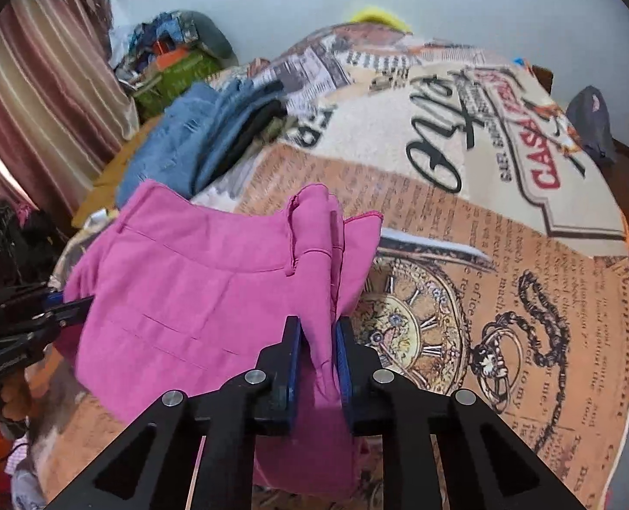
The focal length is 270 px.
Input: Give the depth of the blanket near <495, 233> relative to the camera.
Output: Seen from the camera, the blanket near <495, 233> lies at a depth of 18.0 centimetres.
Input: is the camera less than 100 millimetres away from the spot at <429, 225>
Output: no
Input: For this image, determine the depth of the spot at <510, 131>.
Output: The estimated depth of the spot at <510, 131> from the camera is 20.3 centimetres.
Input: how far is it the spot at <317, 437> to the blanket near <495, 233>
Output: Between the spot at <317, 437> and the blanket near <495, 233>, the distance is 19.4 centimetres.
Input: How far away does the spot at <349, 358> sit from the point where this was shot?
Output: The z-distance from the camera to the spot at <349, 358> is 8.7 centimetres.
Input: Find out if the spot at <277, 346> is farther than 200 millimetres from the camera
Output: no
